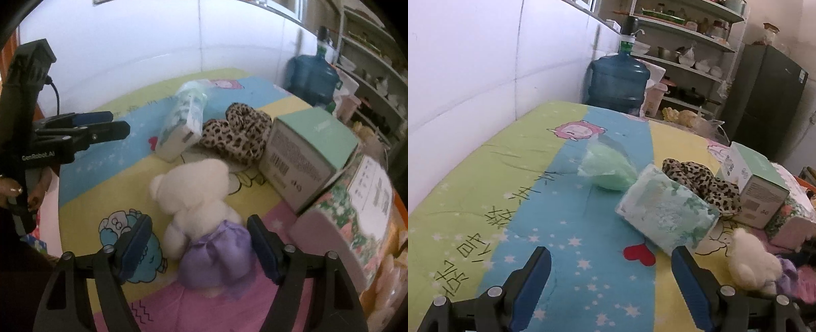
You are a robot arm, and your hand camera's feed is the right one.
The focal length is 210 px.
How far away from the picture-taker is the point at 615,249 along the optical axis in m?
0.159

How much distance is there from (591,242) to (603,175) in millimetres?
64

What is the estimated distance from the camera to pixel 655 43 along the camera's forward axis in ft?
5.902

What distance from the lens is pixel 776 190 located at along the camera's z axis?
0.580 feet

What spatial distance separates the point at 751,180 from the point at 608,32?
114.3 cm

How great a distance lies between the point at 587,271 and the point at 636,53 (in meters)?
1.895

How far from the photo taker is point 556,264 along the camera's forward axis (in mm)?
138

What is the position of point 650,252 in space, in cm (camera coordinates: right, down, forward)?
(3.3, 7.2, 16.0)

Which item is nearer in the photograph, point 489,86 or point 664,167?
point 664,167

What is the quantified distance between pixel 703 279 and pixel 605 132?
292 millimetres

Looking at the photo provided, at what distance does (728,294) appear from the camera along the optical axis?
0.205ft

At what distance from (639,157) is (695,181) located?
93mm

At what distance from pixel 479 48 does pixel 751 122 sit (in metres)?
2.024

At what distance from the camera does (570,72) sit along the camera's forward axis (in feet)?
2.049

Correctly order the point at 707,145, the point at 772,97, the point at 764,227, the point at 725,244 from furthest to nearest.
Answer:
the point at 772,97 > the point at 707,145 > the point at 764,227 > the point at 725,244

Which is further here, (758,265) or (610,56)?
(610,56)

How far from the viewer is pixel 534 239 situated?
0.153 meters

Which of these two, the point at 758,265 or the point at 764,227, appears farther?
the point at 764,227

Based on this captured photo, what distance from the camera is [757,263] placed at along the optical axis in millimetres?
123

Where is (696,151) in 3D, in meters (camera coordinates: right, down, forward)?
(0.153, -0.030, 0.353)

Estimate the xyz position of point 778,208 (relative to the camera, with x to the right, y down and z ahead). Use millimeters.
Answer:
(204, 43, 187)

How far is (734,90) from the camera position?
1758 mm

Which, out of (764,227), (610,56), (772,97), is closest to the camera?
(764,227)
